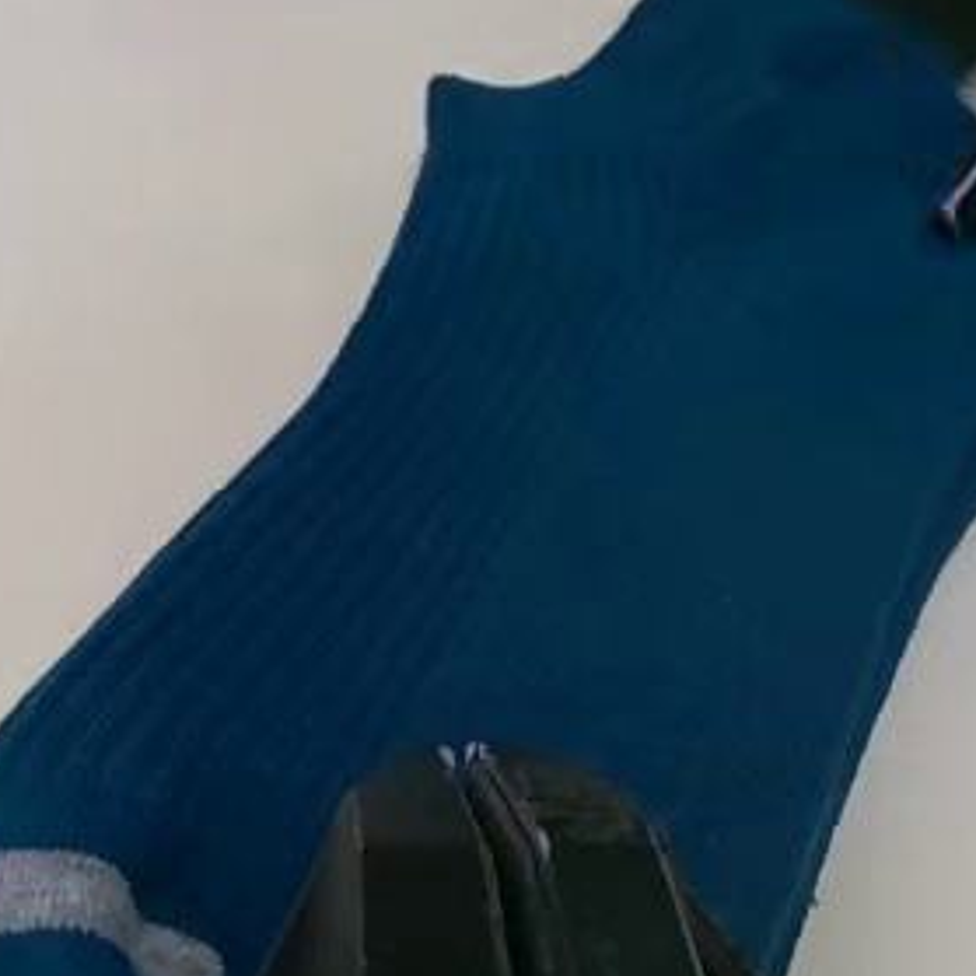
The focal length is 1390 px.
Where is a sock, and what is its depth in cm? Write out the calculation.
Pixel: (638, 463)
Edges: (220, 494), (806, 896)
Size in pixels = sqrt((806 - 220)^2 + (896 - 494)^2) = 711 px
True size ≈ 7.5 cm
Distance = focal length * true size / size in pixels = 1390 * 7.5 / 711 = 14.7 cm
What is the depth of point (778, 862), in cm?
13.1
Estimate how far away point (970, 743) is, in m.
0.146
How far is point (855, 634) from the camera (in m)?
0.146
